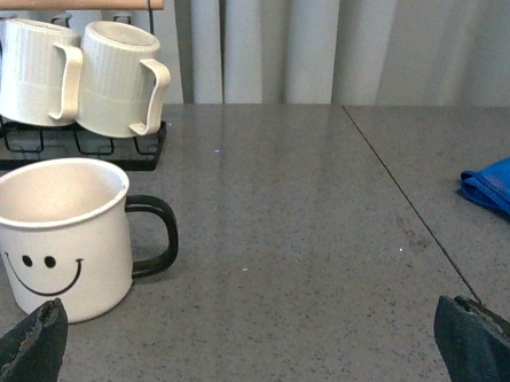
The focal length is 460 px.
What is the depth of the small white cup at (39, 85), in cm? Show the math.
Actual size ≈ 10.4 cm
Endpoints: (36, 126), (45, 23)
Apparent size = √((45 − 36)² + (126 − 23)²) = 103 px
Distance from the camera = focal length × actual size / apparent size = 460 × 10.4 / 103 = 46.4 cm
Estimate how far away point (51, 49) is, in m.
0.455
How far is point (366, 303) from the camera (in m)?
0.332
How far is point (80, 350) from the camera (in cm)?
29.6
